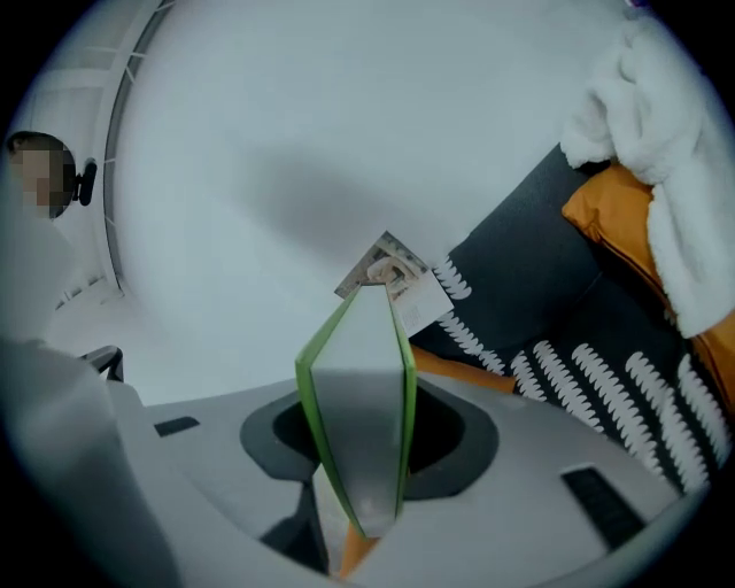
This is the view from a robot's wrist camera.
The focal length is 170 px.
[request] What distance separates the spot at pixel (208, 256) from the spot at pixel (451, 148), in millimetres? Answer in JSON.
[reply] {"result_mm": 845}
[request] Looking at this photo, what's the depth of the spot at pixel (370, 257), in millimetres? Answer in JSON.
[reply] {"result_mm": 411}
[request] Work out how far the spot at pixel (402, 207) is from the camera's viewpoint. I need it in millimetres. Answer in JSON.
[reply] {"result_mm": 367}
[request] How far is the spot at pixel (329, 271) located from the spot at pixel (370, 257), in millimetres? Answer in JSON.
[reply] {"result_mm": 131}
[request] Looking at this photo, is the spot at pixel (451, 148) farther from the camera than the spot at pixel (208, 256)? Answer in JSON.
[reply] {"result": false}
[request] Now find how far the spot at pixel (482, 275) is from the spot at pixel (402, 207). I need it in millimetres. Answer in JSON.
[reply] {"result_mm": 236}
